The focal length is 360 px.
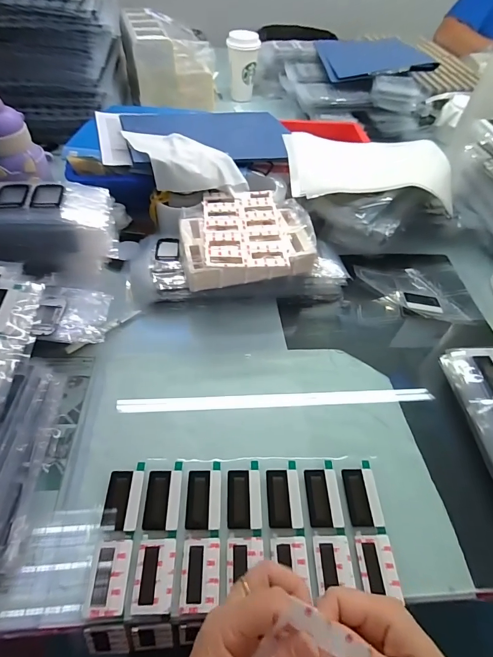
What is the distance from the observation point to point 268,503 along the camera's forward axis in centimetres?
37.2

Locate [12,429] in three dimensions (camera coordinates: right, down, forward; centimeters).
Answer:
(-23.3, 10.0, 35.9)

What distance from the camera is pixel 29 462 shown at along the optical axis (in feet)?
1.205

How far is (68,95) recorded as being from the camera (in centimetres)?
75.2

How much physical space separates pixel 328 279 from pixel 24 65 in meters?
0.768

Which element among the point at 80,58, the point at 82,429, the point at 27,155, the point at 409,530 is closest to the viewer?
the point at 409,530

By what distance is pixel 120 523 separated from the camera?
0.354m

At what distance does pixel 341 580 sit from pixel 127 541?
0.658 feet

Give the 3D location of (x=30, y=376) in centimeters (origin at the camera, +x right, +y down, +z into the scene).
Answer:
(-23.6, 5.2, 39.2)

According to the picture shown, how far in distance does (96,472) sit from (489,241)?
695 mm

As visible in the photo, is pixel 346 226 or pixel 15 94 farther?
pixel 15 94

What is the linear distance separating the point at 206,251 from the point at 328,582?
1.237ft

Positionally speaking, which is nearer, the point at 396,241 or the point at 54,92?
the point at 396,241

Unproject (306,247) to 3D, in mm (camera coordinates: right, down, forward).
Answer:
(84, -113, 489)

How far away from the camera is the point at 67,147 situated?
599mm

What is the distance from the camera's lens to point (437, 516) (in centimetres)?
38.1

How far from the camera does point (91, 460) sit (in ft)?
1.286

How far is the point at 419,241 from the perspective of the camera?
0.601 m

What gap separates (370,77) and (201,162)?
57.2 cm

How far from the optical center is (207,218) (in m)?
0.518

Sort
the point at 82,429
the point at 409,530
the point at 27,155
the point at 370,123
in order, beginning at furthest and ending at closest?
the point at 370,123 > the point at 27,155 > the point at 82,429 > the point at 409,530

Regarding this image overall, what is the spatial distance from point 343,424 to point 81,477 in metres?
0.296
